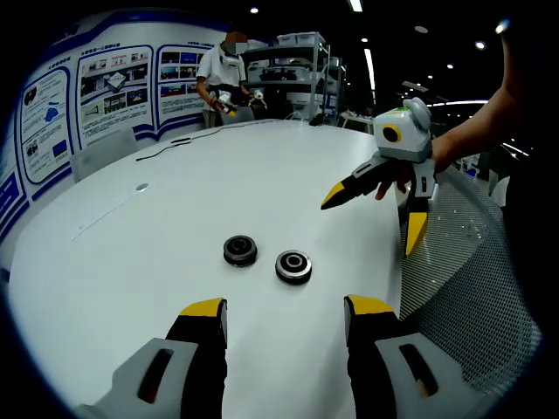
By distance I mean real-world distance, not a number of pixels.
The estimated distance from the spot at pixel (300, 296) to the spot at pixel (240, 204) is 0.210 metres.
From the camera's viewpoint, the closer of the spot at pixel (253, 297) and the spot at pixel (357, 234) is the spot at pixel (253, 297).
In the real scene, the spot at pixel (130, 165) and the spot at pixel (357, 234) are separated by 0.846 metres, point to point.
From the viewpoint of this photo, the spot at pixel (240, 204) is 0.341 metres away.
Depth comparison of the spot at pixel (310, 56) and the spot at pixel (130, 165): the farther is the spot at pixel (310, 56).
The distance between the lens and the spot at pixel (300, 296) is 0.192 metres.
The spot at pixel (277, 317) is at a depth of 0.169 metres.
